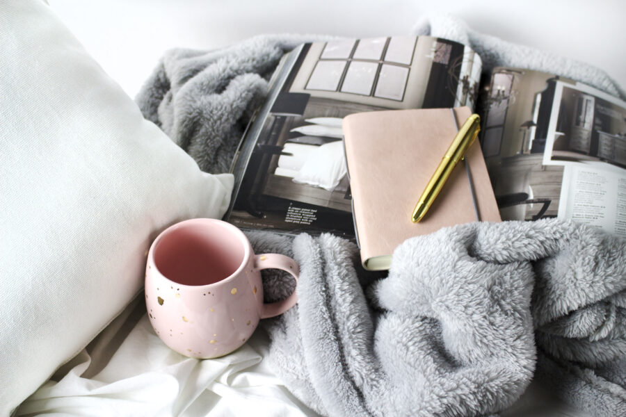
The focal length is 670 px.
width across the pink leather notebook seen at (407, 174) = 0.170 metres.
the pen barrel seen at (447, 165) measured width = 0.013 metres.
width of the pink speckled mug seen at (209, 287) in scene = 0.133 metres.
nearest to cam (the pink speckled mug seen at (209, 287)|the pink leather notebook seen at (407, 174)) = The pink speckled mug.
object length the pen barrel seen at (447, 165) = 0.122 metres.
